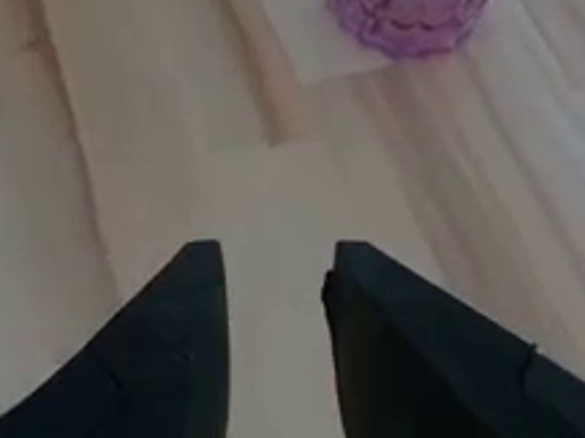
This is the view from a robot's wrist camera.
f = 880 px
[request] What's the distance between pixel <238, 140> and pixel <281, 403> in cm?
[reply] ~10.5 centimetres
[request] Give the depth of pixel <4, 194> relative to the camera. (Unit: cm)
[reply] ~31.9 centimetres
[request] In three-dimensional space, how far apart are pixel <371, 134> and pixel <205, 409> in cm?
[reply] ~29.2 centimetres
